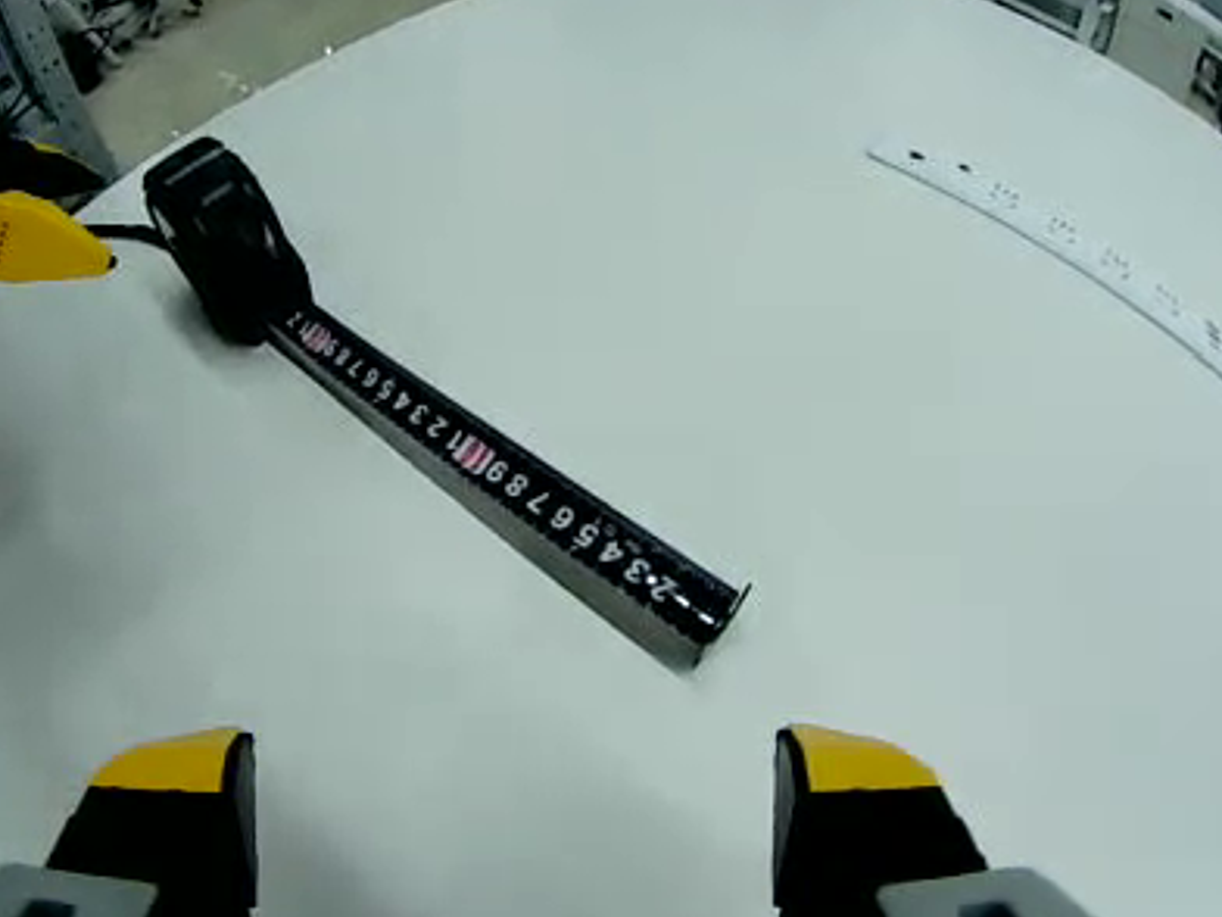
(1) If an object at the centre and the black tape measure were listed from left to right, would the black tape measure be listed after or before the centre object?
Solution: before
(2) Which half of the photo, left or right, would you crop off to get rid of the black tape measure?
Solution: left
